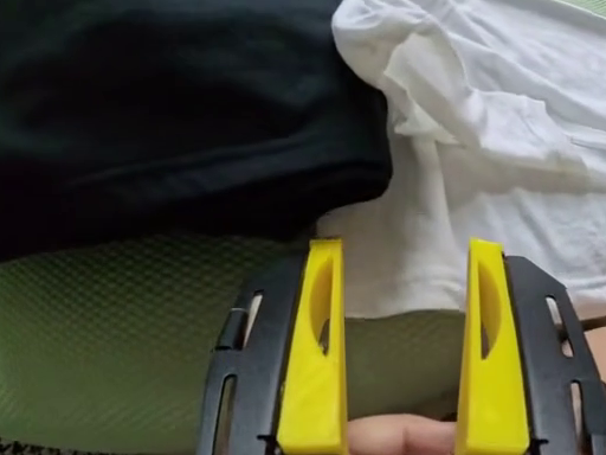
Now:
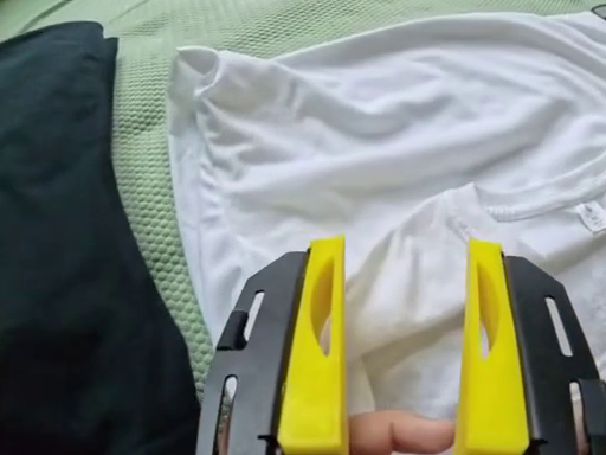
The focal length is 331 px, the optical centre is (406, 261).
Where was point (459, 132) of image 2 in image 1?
[578, 75]
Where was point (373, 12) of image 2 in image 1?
out of view
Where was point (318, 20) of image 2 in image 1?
out of view
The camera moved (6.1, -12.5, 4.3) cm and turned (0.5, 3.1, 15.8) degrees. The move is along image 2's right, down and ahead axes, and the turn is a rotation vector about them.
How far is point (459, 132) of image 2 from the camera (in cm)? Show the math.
Match in image 1: (578, 75)
Lens distortion: too large to triangulate
Depth ≈ 25.2 cm
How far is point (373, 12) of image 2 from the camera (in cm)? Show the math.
Match in image 1: out of view, so can't triangulate
Depth ≈ 31.6 cm
